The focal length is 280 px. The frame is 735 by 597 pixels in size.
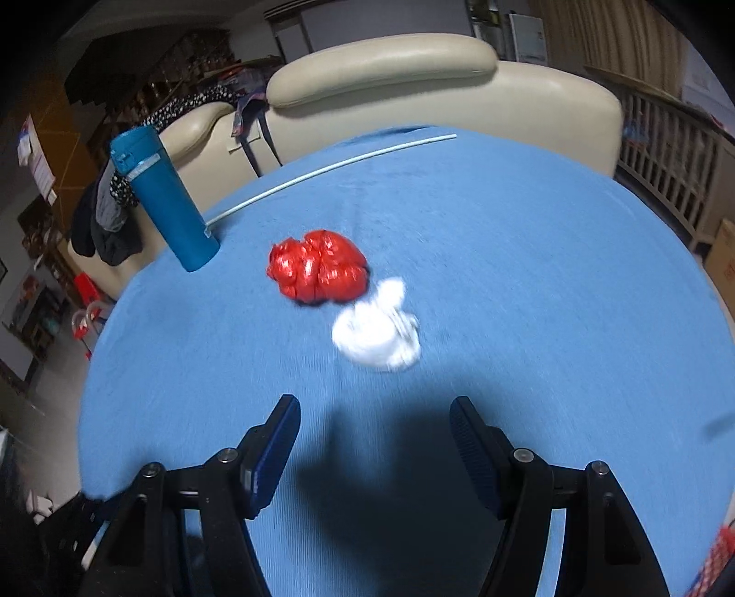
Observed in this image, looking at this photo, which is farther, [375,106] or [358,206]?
[375,106]

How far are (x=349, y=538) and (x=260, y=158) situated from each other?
0.782 m

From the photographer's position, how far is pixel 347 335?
6.51 inches

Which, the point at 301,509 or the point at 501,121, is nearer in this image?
the point at 301,509

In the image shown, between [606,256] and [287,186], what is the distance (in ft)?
1.579

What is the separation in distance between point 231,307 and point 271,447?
8.44 inches

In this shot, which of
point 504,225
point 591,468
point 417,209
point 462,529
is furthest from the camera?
point 417,209

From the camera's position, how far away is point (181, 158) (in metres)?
0.576

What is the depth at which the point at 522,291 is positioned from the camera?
193 millimetres

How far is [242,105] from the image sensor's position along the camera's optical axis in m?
0.492

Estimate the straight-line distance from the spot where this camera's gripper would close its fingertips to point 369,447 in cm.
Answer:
3.9

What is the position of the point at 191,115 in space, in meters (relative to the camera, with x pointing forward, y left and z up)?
(0.523, 0.518, 0.599)

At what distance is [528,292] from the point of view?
0.628 feet

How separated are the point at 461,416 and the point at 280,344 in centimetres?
15.4

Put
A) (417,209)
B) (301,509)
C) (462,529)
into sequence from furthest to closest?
(417,209), (301,509), (462,529)

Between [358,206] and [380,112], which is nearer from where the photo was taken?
[358,206]

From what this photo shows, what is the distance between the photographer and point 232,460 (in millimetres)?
71

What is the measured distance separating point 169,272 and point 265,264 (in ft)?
0.710

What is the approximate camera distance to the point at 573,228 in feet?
0.749

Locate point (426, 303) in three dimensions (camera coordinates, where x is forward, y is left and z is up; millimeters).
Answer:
(206, -41, 14)

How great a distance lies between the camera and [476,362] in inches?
6.58

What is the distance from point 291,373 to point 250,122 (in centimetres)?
67.8

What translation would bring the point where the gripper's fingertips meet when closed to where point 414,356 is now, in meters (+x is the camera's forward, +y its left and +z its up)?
(0.043, -0.026, 0.016)

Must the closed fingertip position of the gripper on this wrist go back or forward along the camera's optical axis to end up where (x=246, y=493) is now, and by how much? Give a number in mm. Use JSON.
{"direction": "back", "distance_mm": 65}

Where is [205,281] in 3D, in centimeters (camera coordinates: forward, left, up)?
(30.7, 20.7, 5.1)

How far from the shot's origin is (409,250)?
0.818ft

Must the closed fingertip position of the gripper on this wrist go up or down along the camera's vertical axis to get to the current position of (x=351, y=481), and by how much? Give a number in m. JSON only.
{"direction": "down", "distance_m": 0.051}
